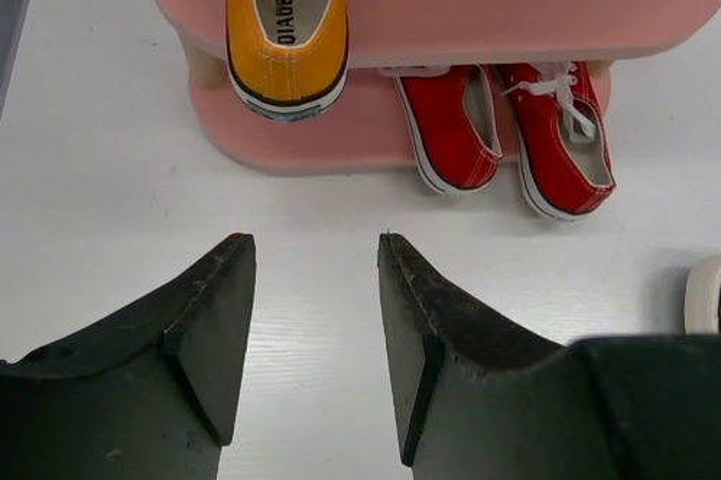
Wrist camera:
**To slide the shoe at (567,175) toward the centre of the photo, which side of it should I push, left or right?**
Right.

**After rotating the image 360 degrees, does the red sneaker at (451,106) appear to the left of the shoe?**
Yes.

